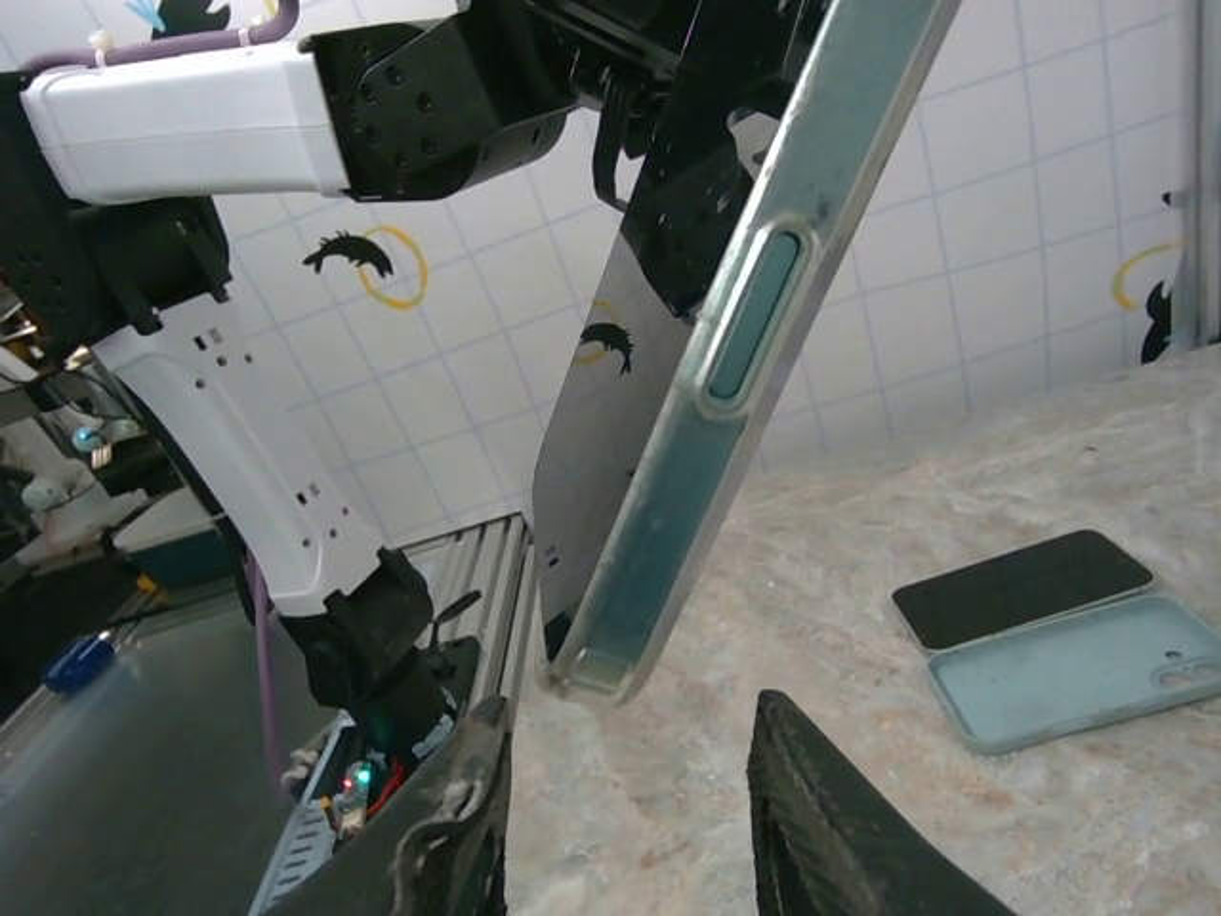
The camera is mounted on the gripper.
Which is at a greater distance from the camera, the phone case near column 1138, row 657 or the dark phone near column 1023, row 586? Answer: That would be the dark phone.
